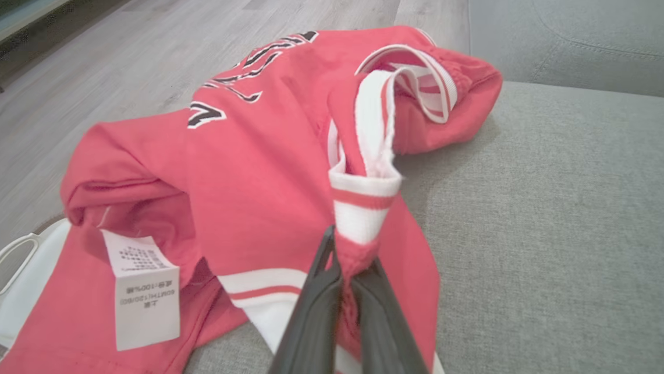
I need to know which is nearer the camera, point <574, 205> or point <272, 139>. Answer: Point <272, 139> sits closer.
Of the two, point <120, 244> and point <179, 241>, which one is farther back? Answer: My answer is point <179, 241>.
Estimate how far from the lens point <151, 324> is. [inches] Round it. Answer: I'd say 5 inches.
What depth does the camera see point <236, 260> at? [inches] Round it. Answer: I'd estimate 5 inches.
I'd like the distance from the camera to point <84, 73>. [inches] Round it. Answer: About 48 inches from the camera.
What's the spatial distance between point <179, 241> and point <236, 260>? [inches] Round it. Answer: My estimate is 2 inches.
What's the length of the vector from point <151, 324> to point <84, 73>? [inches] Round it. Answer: Roughly 61 inches.
